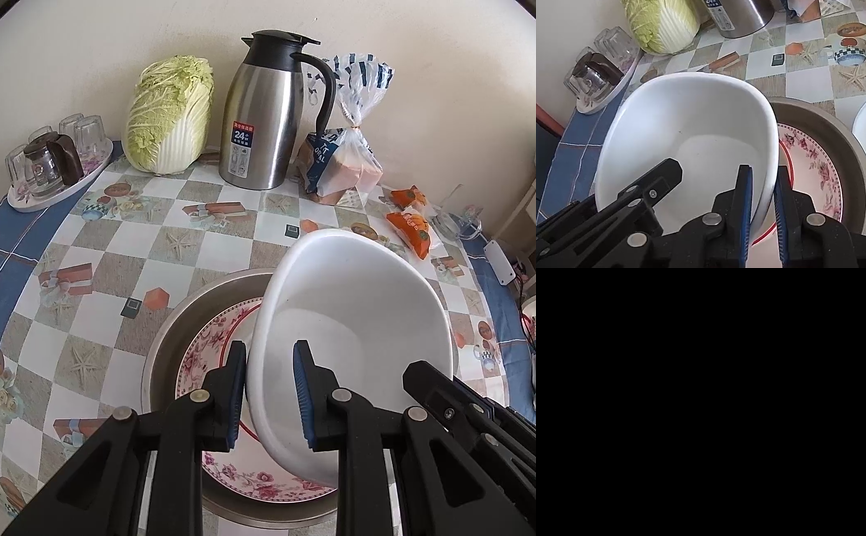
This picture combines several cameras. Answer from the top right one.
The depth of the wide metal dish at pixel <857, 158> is seventeen centimetres.
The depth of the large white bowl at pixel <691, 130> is eighteen centimetres.
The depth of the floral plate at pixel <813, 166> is twenty-one centimetres.
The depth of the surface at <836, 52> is thirty centimetres.
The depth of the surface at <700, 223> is eight centimetres.
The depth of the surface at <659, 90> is sixteen centimetres.
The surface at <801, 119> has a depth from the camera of twenty-three centimetres.
